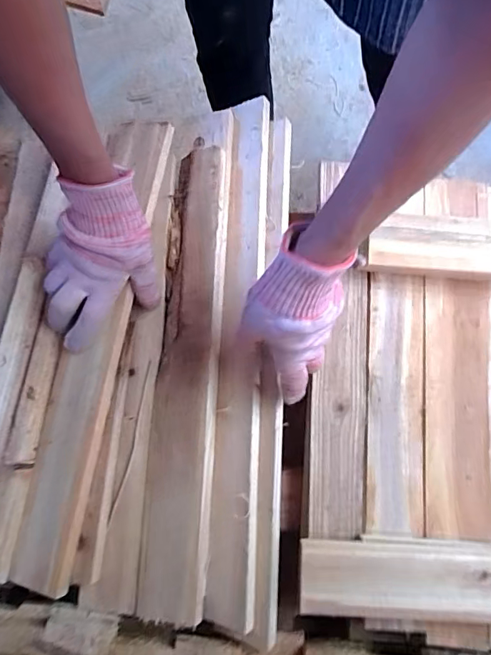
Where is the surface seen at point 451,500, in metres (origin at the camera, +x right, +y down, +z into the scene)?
(0.215, 0.181, 0.478)

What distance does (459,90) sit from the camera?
25.9 centimetres

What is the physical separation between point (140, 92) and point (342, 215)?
0.83 metres

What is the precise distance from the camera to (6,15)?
305 millimetres

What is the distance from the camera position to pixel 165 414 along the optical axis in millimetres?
475

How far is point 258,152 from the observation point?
0.54 m

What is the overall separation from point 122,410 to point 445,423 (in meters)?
0.35

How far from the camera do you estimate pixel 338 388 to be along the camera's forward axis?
0.50m

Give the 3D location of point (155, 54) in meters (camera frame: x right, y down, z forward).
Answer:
(-0.195, -0.595, 0.995)

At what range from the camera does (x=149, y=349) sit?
0.50 metres

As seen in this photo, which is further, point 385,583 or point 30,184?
point 30,184

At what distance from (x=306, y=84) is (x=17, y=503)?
0.96m

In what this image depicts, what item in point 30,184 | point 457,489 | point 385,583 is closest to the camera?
point 385,583

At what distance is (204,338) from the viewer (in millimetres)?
481

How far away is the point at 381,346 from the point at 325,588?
0.25m

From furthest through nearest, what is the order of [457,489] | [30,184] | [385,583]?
[30,184] → [457,489] → [385,583]

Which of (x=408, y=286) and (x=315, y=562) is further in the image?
(x=408, y=286)

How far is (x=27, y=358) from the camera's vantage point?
0.48 m

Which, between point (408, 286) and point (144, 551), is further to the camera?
point (408, 286)

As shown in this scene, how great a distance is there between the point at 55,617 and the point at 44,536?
7.4 centimetres

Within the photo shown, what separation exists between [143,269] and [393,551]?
0.37 meters

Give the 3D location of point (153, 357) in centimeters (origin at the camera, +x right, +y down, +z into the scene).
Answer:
(-9.9, 3.3, 49.6)

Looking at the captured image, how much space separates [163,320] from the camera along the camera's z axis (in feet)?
1.68
